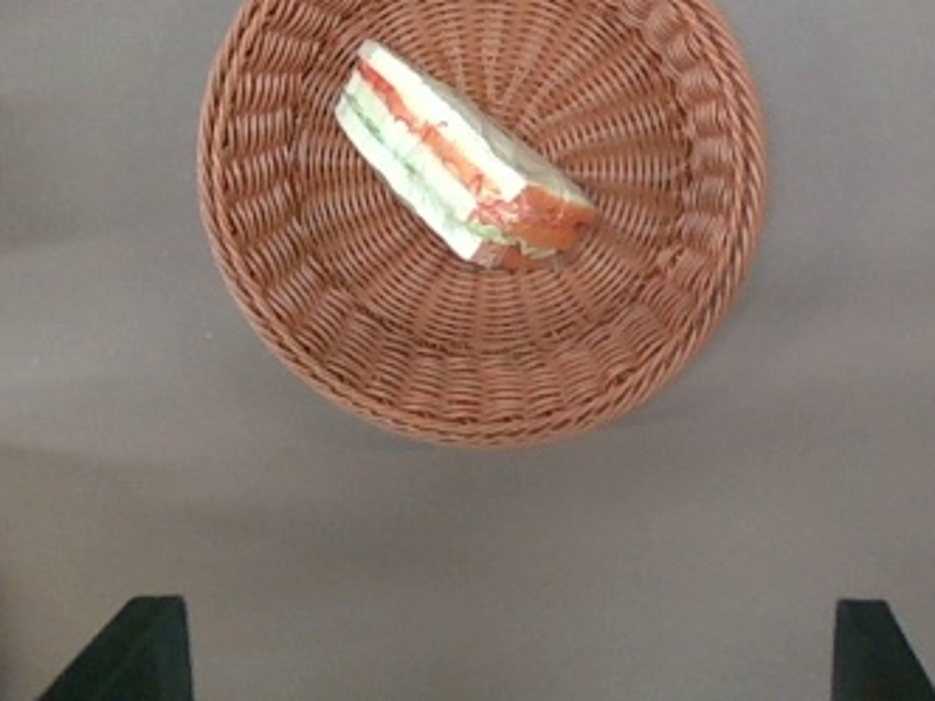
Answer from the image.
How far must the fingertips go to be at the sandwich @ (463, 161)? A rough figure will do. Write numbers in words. thirty-six centimetres
